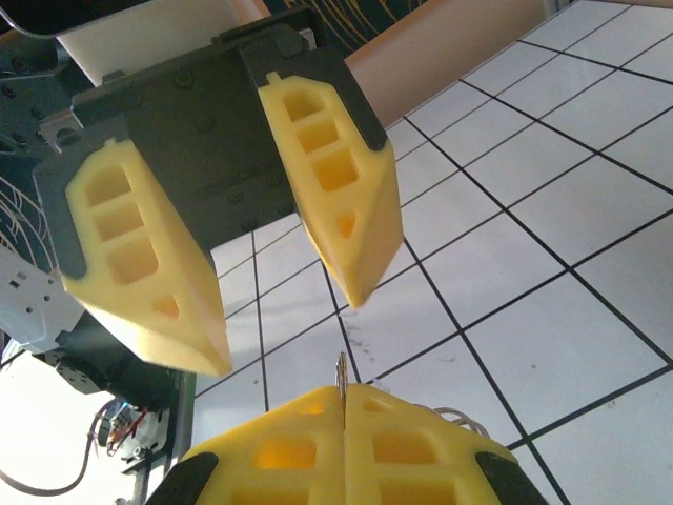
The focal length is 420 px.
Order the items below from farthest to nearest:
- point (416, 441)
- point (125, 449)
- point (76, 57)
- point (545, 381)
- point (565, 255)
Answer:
point (125, 449), point (565, 255), point (545, 381), point (76, 57), point (416, 441)

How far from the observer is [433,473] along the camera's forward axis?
0.058 metres

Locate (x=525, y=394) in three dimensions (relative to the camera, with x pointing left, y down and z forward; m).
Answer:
(-0.133, 0.096, 0.290)

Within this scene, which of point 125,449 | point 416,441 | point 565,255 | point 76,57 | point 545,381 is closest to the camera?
point 416,441

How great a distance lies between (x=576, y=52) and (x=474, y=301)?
1.264 feet

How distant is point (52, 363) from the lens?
427 mm

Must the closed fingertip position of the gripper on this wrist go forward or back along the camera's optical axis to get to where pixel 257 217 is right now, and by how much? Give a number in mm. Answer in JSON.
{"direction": "forward", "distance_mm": 72}

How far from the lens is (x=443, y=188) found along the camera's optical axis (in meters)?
0.487

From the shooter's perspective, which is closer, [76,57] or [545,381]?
[76,57]

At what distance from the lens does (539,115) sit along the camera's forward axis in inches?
18.87

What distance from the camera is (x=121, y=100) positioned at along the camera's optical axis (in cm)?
12.2

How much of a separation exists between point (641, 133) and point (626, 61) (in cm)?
13.4

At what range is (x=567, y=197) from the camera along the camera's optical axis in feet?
1.254

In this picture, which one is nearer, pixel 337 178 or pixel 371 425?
pixel 371 425

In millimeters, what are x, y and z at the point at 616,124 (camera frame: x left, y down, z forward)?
(-278, -131, 407)

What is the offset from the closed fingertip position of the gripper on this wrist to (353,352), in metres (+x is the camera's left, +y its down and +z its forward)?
(-0.015, 0.057, 0.303)

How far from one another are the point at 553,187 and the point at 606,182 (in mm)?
44

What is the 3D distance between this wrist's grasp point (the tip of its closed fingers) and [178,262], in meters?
0.051

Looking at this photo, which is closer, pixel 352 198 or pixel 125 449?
pixel 352 198

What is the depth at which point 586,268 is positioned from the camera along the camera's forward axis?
327 millimetres

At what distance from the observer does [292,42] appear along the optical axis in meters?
0.122

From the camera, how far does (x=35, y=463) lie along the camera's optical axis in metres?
0.571

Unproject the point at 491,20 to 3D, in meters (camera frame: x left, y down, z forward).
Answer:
(-0.245, -0.373, 0.649)

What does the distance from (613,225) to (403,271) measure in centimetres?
18.9

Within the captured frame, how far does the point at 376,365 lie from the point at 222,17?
30.6 centimetres

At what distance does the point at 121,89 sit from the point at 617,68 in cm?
53.4

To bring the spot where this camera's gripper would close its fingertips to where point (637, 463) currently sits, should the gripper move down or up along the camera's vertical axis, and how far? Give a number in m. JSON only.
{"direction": "down", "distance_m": 0.083}
